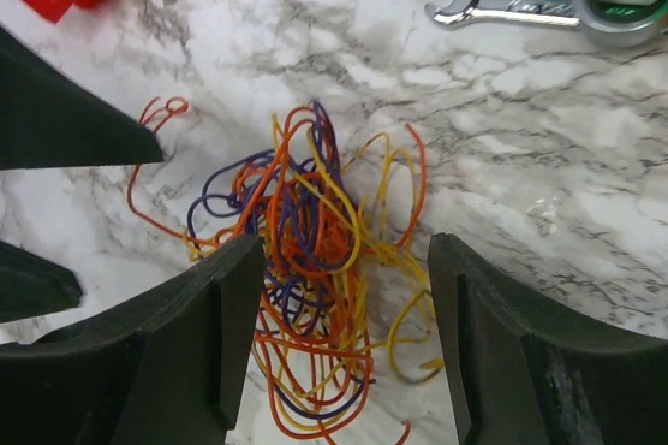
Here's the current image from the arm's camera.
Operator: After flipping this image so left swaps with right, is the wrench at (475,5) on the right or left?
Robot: left
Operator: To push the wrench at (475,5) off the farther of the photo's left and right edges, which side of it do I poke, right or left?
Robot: right
